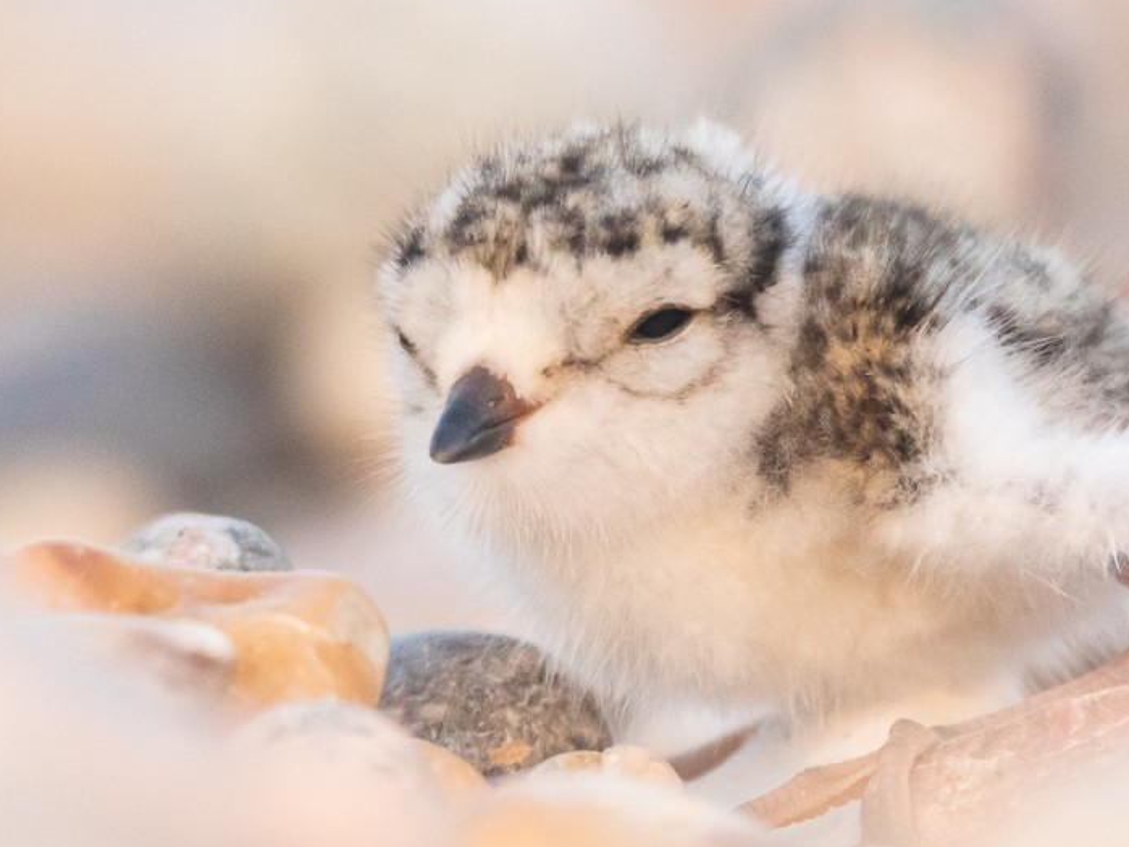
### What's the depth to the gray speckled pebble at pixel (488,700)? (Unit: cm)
18.4

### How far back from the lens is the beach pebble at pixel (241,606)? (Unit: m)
0.167

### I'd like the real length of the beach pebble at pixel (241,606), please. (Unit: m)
0.024

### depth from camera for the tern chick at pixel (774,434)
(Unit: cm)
17.1

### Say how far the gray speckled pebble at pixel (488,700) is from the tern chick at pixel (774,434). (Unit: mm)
29

